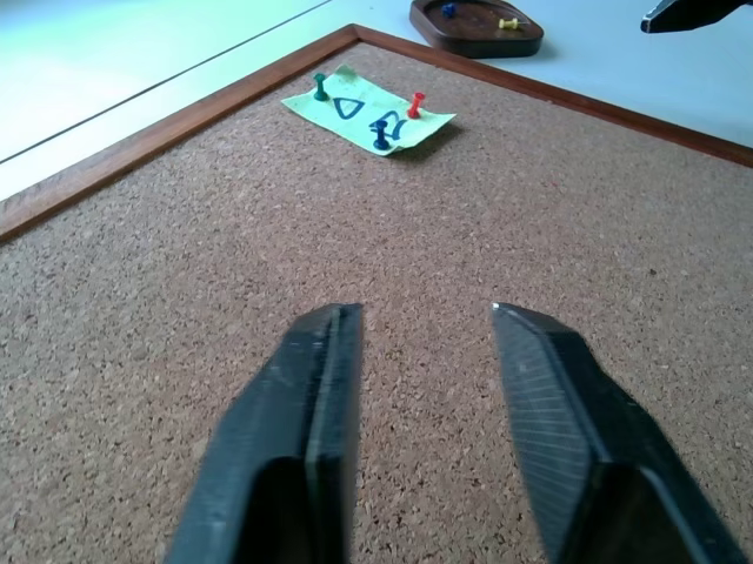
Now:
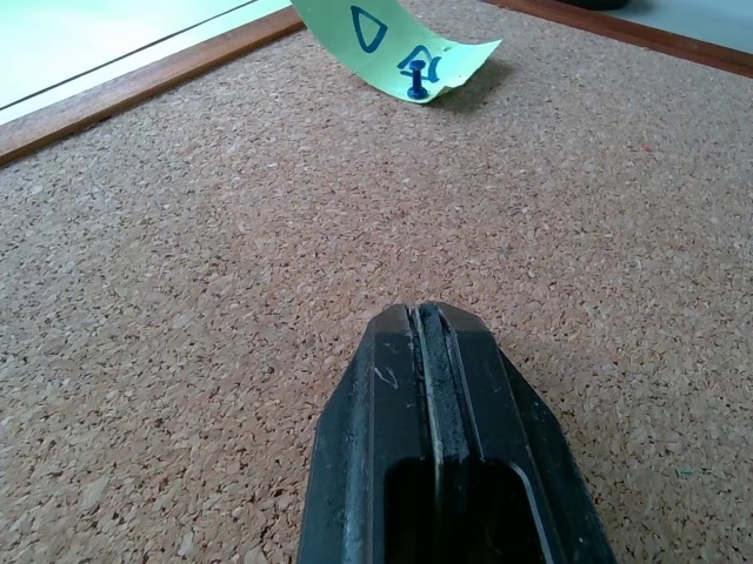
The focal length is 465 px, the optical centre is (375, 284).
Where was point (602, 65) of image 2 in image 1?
[519, 117]
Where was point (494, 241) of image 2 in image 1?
[452, 258]
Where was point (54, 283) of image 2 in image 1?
[126, 307]
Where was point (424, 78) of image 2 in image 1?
[387, 134]
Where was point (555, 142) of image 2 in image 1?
[489, 181]
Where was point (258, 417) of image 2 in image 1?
hidden
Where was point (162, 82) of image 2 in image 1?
[171, 139]
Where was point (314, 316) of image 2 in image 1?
hidden
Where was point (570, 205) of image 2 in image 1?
[503, 229]
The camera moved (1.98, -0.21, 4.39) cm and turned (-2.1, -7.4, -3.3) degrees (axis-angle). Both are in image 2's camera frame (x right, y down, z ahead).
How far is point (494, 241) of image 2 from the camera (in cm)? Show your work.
Same point in image 1: (452, 258)
Lens distortion: small
Without the rotation = (452, 258) rotated by (2.1, 7.4, 3.3) degrees = (518, 246)
Disparity in x = 518 − 494 = 24 px
Pixels from centre = 518 − 375 = 143 px
Depth = (focal length × move right − pixels from centre × move ahead) / disparity = (465 × 1.98 − 143 × 4.39) / 24 = (920.7 − 627.77) / 24 = 292.93 / 24 = 12.2 cm
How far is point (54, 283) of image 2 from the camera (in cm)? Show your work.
Same point in image 1: (126, 307)
Lens distortion: small
Without the rotation = (126, 307) rotated by (2.1, 7.4, 3.3) degrees = (198, 277)
Disparity in x = 198 − 54 = 144 px
Pixels from centre = 198 − 375 = -177 px
Depth = (focal length × move right − pixels from centre × move ahead) / disparity = (465 × 1.98 − (-177) × 4.39) / 144 = (920.7 − (-777.03)) / 144 = 1697.73 / 144 = 11.8 cm
